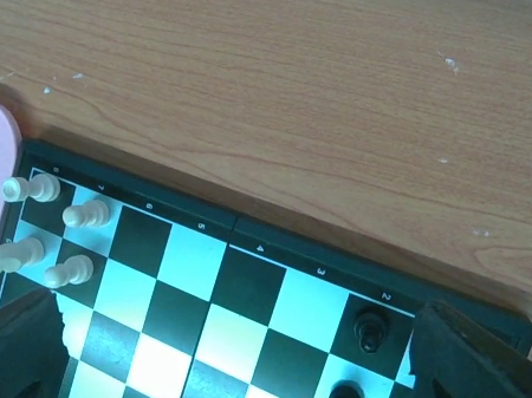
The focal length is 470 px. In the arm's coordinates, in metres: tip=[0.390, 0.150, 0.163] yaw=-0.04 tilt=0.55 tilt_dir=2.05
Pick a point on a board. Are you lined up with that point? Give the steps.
Board: at (209, 324)
Going straight down, the gripper lands at: (327, 229)
Error right in the image ≈ -0.058 m
Error up in the image ≈ -0.050 m
Image right, in the arm's axes = (cos(yaw), sin(yaw)) = (cos(-0.04), sin(-0.04)) = (0.999, -0.040)
Image up, in the arm's axes = (-sin(yaw), cos(yaw)) = (0.040, 0.999)
Move = error right * image right + error up * image up = -0.058 * (0.999, -0.040) + (-0.050) * (0.040, 0.999) = (-0.060, -0.048) m
Target = tip + move = (0.390, 0.150) + (-0.060, -0.048) = (0.330, 0.102) m
Length of the move = sqrt((-0.060)^2 + (-0.048)^2) = 0.077 m
Lined up (within 0.02 m)? 0.077 >= 0.02, so no
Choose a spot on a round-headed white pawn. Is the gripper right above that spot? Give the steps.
Round-headed white pawn: at (91, 214)
Going straight down, the gripper lands at: (327, 229)
Error right in the image ≈ -0.120 m
Error up in the image ≈ 0.006 m
Image right, in the arm's axes = (cos(yaw), sin(yaw)) = (cos(-0.04), sin(-0.04)) = (0.999, -0.040)
Image up, in the arm's axes = (-sin(yaw), cos(yaw)) = (0.040, 0.999)
Move = error right * image right + error up * image up = -0.120 * (0.999, -0.040) + 0.006 * (0.040, 0.999) = (-0.120, 0.011) m
Target = tip + move = (0.390, 0.150) + (-0.120, 0.011) = (0.270, 0.161) m
Length of the move = sqrt((-0.120)^2 + 0.011^2) = 0.121 m
Lined up (within 0.02 m)? 0.121 >= 0.02, so no
